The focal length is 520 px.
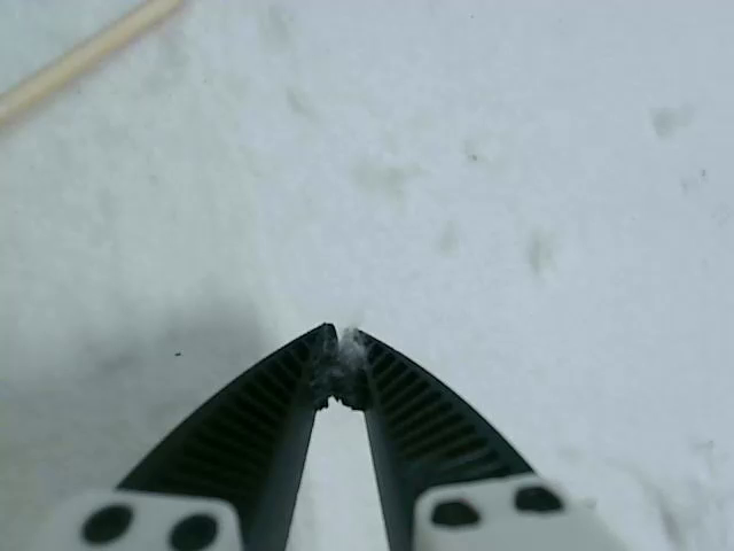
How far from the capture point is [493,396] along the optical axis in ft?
0.488

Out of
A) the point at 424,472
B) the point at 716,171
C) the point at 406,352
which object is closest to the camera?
the point at 424,472

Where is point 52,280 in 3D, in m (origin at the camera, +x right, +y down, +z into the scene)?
(-0.069, 0.003, 0.118)

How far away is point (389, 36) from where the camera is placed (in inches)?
6.16

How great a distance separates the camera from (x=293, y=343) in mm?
118

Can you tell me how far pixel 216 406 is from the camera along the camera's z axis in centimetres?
9.9

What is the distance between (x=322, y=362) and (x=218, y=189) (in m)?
0.052

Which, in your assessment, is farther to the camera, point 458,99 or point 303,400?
point 458,99

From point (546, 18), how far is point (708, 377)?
133 mm

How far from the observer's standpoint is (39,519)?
11.0cm

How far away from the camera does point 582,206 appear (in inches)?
6.69

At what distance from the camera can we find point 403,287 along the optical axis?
0.145 metres

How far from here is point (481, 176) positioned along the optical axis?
0.159 metres

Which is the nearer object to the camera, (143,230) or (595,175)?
(143,230)

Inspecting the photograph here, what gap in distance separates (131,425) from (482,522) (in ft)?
0.268

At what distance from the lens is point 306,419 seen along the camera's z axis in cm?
10.7

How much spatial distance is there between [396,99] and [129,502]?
0.123 meters

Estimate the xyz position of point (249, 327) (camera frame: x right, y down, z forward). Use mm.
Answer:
(-28, 15, 130)

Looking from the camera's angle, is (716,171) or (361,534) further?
(716,171)

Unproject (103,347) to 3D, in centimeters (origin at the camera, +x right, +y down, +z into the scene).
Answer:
(-5.8, 1.8, 11.9)

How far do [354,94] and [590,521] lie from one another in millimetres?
119

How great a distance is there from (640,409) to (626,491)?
2.5cm

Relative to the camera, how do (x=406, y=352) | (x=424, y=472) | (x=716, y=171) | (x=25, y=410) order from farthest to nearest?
(x=716, y=171), (x=406, y=352), (x=25, y=410), (x=424, y=472)
